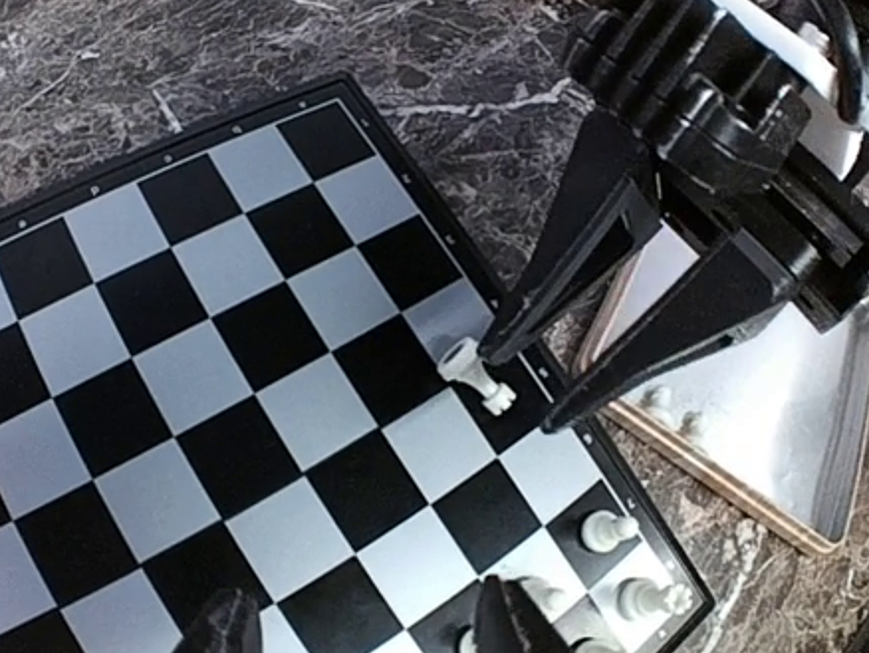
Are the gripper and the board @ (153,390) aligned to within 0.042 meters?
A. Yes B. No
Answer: B
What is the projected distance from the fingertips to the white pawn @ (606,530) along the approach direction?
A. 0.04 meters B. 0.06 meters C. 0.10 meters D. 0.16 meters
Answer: C
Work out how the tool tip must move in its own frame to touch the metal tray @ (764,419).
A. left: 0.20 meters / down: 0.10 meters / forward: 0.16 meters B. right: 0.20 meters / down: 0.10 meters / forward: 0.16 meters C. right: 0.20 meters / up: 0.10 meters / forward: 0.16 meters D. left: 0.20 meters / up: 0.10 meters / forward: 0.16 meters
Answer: B
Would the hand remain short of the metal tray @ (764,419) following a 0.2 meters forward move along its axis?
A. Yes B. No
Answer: B
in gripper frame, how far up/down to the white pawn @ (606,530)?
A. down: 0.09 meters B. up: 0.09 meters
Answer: A
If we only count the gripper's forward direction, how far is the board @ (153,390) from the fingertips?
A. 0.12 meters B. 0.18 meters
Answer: A
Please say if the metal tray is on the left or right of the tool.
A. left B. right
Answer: B
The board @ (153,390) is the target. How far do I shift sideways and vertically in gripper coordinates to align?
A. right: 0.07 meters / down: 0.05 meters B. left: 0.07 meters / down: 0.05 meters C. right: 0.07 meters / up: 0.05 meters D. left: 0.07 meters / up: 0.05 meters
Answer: B
